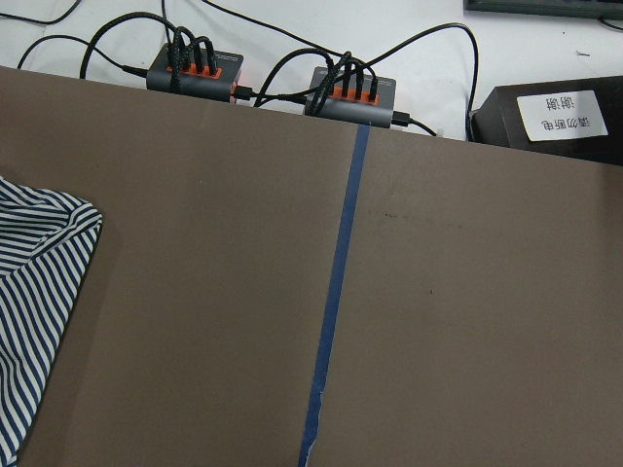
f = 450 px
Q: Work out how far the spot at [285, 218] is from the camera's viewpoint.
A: 37.2 centimetres
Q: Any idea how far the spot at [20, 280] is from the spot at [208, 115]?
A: 20.2 centimetres
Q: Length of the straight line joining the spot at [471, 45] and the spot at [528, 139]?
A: 17.8 centimetres
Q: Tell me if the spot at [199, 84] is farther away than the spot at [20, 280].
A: yes
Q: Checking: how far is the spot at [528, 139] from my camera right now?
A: 42.8 centimetres
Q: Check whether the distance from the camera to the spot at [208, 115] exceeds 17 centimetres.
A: yes
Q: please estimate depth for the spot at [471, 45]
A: 54.2 centimetres
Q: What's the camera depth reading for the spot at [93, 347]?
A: 34.3 centimetres
